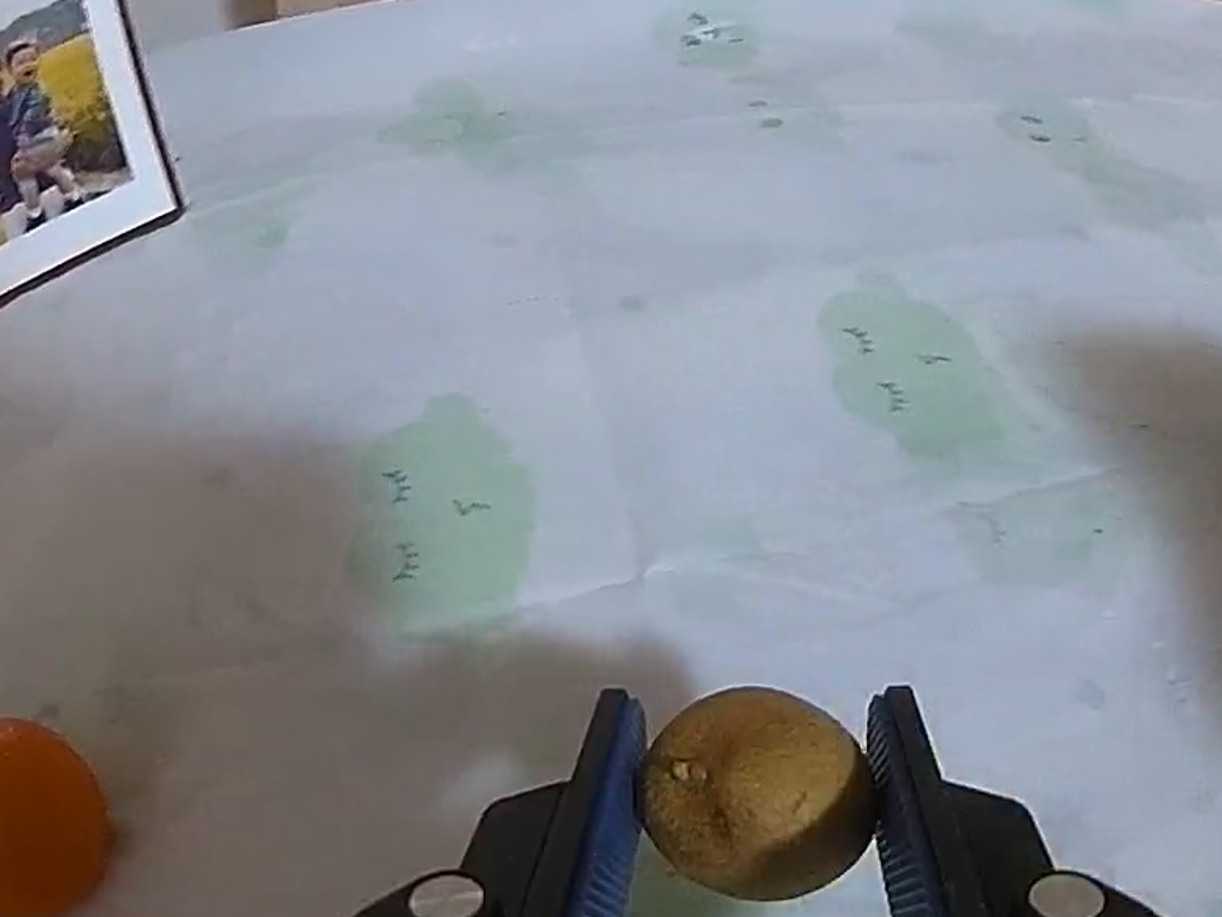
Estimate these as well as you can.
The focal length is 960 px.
the brown fruit @ (761, 805) aperture needed: 2.8cm
direct distance the brown fruit @ (761, 805)–the orange @ (13, 805): 12.9cm
range to the orange @ (13, 805): 12.0cm
